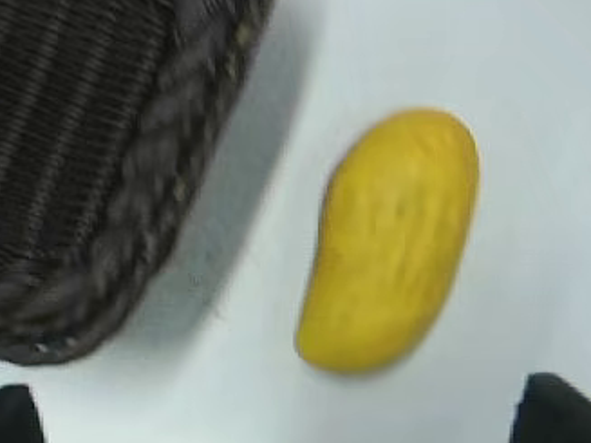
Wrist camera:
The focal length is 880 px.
Report the depth value at pixel (15, 60). Don't use digits. three hundred sixty-six millimetres
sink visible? nope
Pixel (149, 22): more than 800 millimetres from the lens or not? nope
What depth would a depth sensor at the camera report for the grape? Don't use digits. not in this picture
